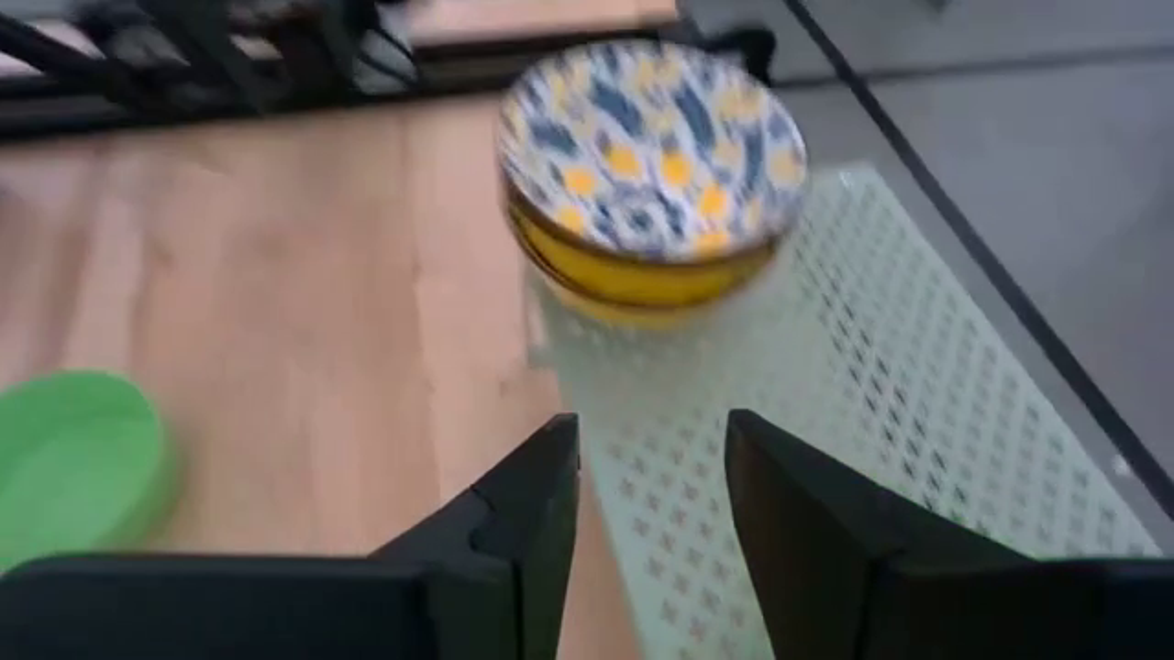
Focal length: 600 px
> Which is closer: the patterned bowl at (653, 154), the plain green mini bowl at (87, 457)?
the patterned bowl
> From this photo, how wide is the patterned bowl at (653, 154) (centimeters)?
11.2 cm
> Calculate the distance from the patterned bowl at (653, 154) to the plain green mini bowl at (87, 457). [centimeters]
38.8 cm
